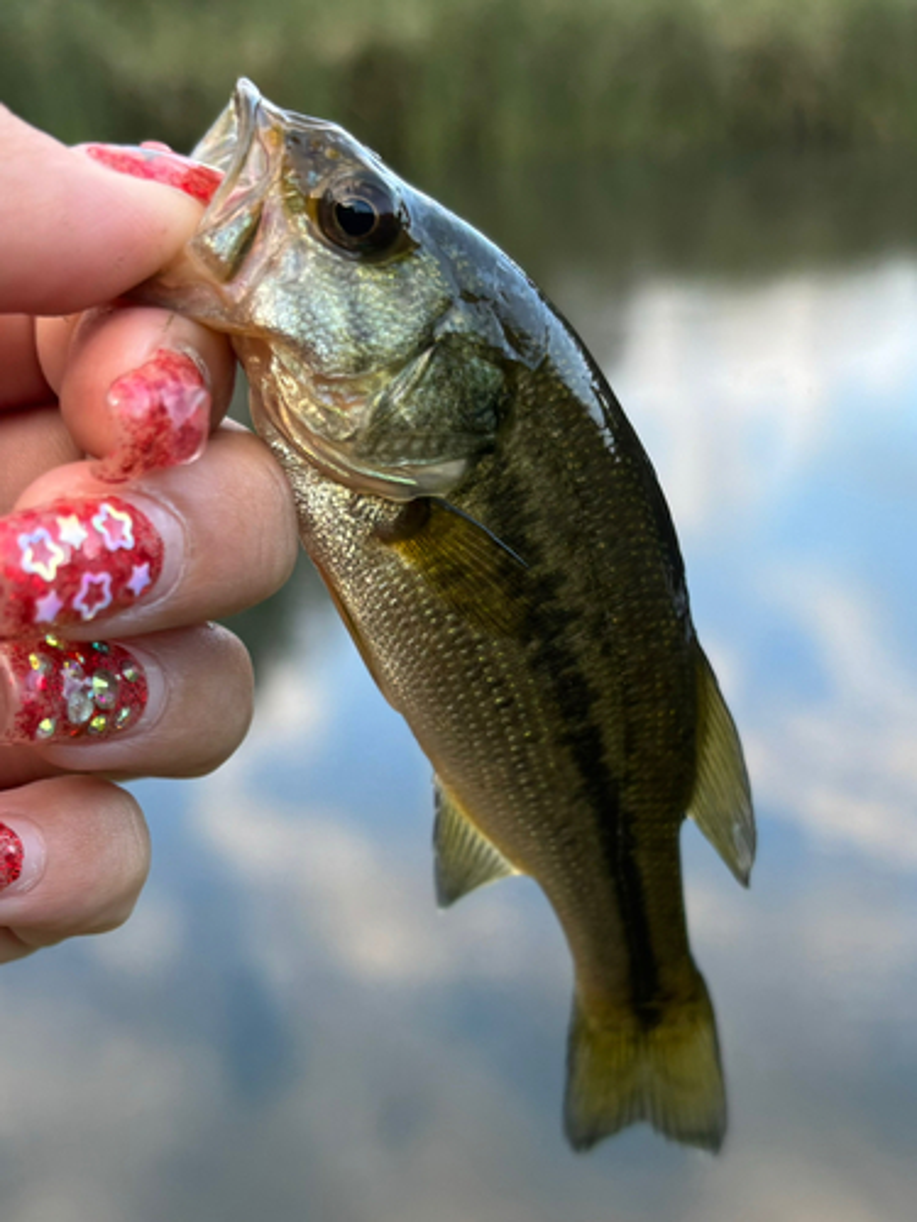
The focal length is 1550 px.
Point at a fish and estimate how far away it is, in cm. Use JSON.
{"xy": [492, 573], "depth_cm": 15.9}
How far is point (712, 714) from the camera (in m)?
0.18
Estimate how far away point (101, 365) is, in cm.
14.2
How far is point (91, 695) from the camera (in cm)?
15.2
